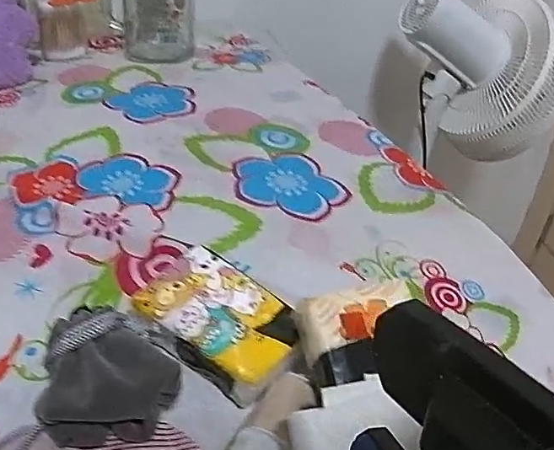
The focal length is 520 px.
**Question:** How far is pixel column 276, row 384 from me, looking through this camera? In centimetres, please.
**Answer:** 21.7 cm.

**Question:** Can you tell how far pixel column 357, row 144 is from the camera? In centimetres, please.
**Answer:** 43.5 cm.

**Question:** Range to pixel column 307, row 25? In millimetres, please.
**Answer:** 775 mm.

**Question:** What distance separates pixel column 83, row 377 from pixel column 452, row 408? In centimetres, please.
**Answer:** 15.4 cm.

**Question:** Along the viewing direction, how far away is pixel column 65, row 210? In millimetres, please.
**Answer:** 309 mm.

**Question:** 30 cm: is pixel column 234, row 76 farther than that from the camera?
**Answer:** Yes.

